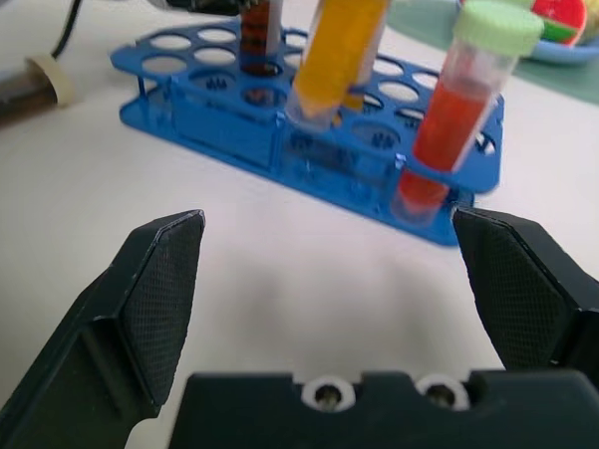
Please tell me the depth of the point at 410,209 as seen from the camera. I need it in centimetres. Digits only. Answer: 22.4
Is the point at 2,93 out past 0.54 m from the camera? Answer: no
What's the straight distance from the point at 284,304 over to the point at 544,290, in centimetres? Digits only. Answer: 12.4
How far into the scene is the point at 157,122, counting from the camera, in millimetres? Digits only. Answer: 261
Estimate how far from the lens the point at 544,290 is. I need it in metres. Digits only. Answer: 0.067
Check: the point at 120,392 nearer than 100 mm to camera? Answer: yes
